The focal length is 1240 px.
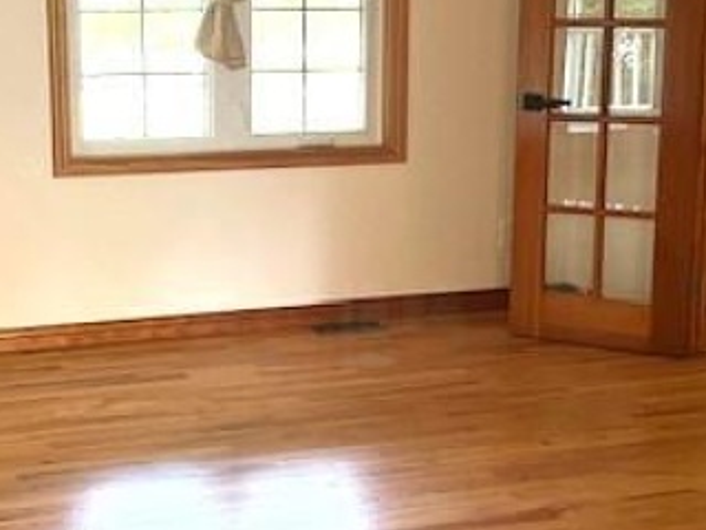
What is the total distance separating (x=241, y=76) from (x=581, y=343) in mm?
1745

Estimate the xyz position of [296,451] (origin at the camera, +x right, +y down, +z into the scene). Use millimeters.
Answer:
(-178, 577, 3897)

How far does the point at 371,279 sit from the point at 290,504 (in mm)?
1983

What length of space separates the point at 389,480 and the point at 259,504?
1.36 ft

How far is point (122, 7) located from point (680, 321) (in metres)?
2.48

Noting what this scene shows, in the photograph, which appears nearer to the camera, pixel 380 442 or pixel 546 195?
pixel 380 442

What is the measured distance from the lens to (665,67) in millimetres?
4765

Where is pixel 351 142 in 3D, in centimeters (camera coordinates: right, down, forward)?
(-1, -52, 523)

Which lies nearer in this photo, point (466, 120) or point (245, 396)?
point (245, 396)

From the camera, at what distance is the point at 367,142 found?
17.2 ft

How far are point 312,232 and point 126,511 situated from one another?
203cm

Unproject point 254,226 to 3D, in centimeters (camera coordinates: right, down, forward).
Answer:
(-41, -16, 511)

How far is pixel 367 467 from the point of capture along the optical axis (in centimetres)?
377

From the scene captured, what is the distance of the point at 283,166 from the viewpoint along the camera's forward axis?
201 inches

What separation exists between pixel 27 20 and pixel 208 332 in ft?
4.77

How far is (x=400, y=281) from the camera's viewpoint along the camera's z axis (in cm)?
541

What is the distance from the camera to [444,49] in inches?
206

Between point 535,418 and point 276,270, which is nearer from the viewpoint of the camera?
point 535,418

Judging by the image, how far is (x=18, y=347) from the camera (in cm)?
485

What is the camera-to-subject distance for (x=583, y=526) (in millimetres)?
3404

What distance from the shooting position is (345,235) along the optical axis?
17.3 ft
